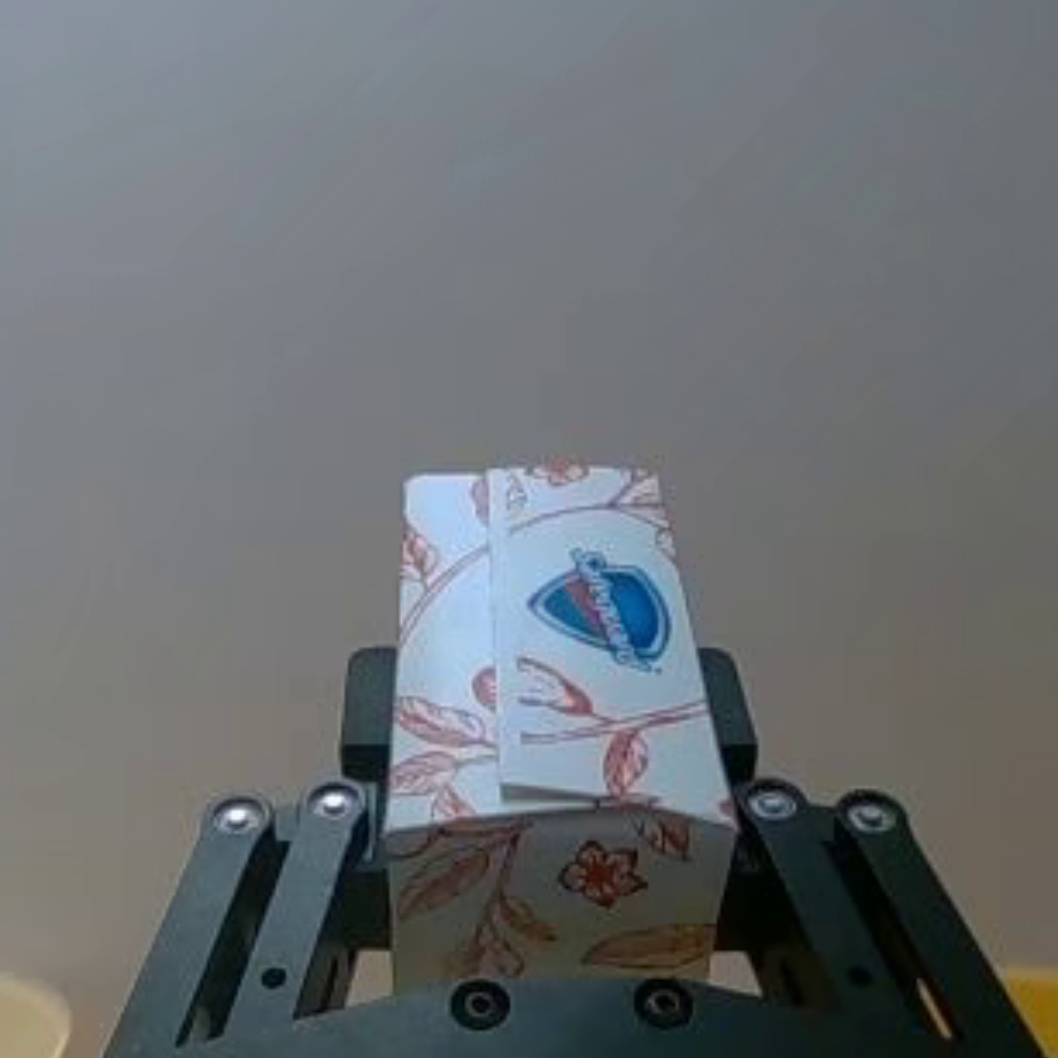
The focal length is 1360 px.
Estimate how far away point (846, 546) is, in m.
0.384
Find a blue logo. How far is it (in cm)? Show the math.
Pixel: (611, 608)
Edges: (561, 579), (666, 637)
Apparent size = sqrt((666 - 561)**2 + (637 - 579)**2) = 120 px
True size ~ 1.4 cm
Depth = focal length * true size / apparent size = 1360 * 1.4 / 120 = 15.9 cm
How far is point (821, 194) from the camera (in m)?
0.374
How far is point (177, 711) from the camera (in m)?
0.460
